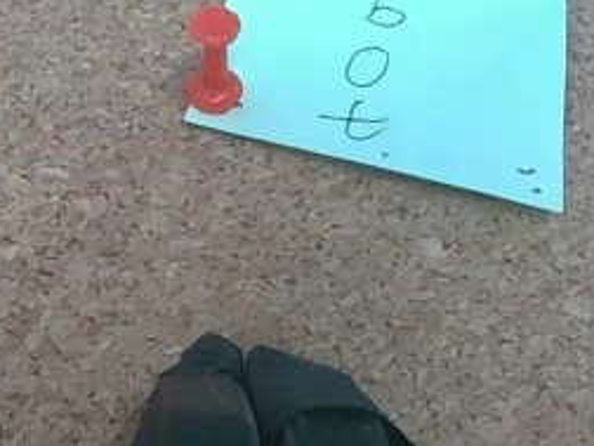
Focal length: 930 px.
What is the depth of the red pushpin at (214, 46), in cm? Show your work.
True span ≈ 1.5 cm
Endpoints: (214, 3), (214, 114)
Apparent span = 114 - 3 = 111 px
Depth = focal length * true span / apparent span = 930 * 1.5 / 111 = 12.6 cm
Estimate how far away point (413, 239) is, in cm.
12.0
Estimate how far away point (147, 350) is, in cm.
10.8
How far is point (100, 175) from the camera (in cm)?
12.1
